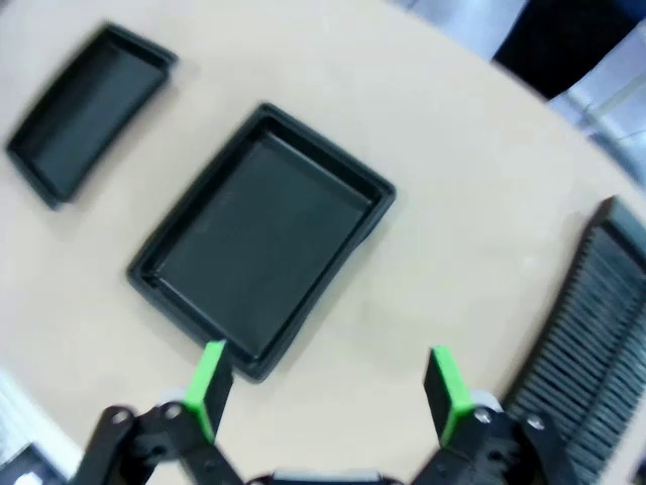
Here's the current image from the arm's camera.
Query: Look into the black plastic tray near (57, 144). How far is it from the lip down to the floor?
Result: ~1.0 in
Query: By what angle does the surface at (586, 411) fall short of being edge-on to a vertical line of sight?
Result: ~87°
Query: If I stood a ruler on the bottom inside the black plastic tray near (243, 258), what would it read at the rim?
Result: ~1.1 in
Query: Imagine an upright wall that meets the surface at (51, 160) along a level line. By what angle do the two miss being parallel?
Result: ~89°
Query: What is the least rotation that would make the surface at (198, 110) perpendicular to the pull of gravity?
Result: ~0°
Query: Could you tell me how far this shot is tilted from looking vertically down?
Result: ~10°
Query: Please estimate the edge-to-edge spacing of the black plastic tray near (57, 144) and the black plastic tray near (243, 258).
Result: ~3.8 in
